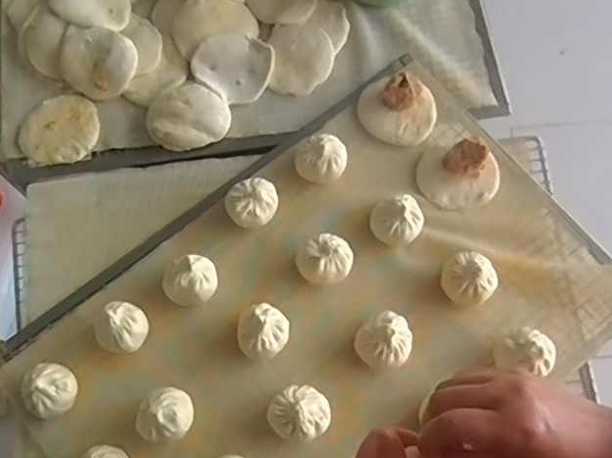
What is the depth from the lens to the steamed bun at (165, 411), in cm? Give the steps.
Edges: (136, 415), (194, 415)
True span parallel to the image plane ≈ 5.8 cm
Span in pixels = 194 - 136 = 58 px
Focal length ≈ 600 px
Distance = focal length · true span / span in pixels = 600 · 5.8 / 58 = 60.0 cm
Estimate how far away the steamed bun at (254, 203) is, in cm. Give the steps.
Edges: (223, 203), (278, 203)
True span parallel to the image plane ≈ 6.0 cm
Span in pixels = 278 - 223 = 55 px
Distance = focal length · true span / span in pixels = 600 · 6.0 / 55 = 65.5 cm
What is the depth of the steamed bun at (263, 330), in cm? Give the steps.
Edges: (263, 302), (263, 359)
True span parallel to the image plane ≈ 5.9 cm
Span in pixels = 359 - 302 = 57 px
Distance = focal length · true span / span in pixels = 600 · 5.9 / 57 = 62.1 cm
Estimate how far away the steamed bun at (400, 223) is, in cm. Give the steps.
Edges: (368, 221), (424, 221)
True span parallel to the image plane ≈ 6.0 cm
Span in pixels = 424 - 368 = 56 px
Distance = focal length · true span / span in pixels = 600 · 6.0 / 56 = 64.3 cm
